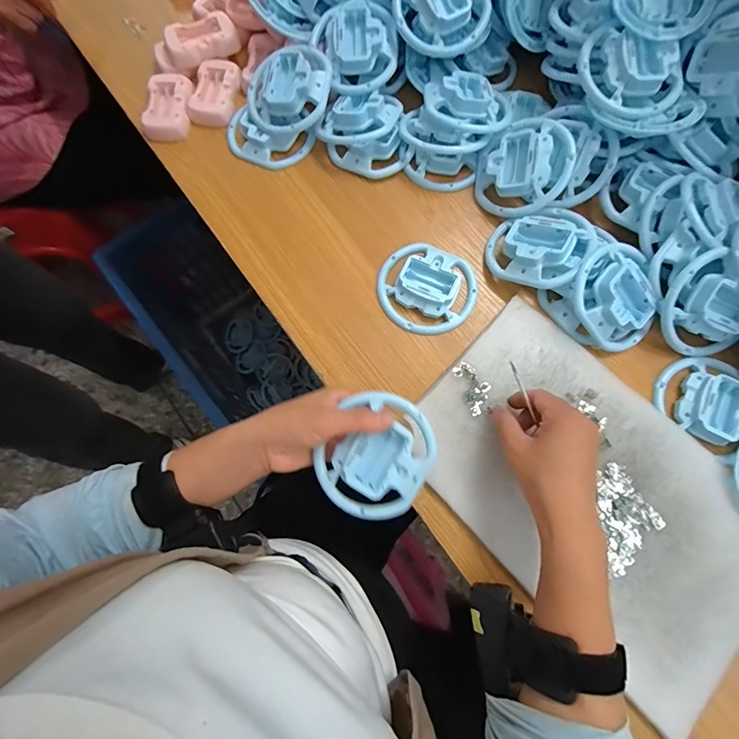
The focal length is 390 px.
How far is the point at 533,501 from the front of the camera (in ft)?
0.953

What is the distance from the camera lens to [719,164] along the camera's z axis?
401mm

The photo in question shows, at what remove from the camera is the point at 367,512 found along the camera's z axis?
1.087 ft

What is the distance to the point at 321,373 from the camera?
39.5cm

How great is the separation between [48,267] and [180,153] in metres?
0.909

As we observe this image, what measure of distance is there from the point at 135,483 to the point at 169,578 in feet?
0.360

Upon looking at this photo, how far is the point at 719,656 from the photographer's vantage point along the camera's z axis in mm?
327

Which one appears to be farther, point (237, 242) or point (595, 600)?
point (237, 242)

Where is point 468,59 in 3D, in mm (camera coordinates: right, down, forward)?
(116, -364, 458)

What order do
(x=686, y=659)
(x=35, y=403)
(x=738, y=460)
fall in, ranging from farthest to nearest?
(x=35, y=403), (x=738, y=460), (x=686, y=659)

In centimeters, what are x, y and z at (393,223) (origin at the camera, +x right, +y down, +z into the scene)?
(2.7, -16.4, 43.9)

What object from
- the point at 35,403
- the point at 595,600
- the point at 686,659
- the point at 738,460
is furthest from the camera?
the point at 35,403

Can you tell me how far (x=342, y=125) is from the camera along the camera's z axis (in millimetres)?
438

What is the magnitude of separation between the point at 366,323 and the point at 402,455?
0.488ft

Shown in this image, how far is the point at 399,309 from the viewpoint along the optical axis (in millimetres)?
409

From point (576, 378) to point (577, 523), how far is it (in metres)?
0.162

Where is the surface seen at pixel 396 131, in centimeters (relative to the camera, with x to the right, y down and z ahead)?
(3.0, -26.8, 43.9)

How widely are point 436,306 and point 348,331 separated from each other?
9.5 centimetres

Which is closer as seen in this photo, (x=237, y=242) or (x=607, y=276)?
(x=607, y=276)

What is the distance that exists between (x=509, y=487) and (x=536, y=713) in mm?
160

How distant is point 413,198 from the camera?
0.446 metres

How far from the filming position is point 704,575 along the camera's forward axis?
342 mm
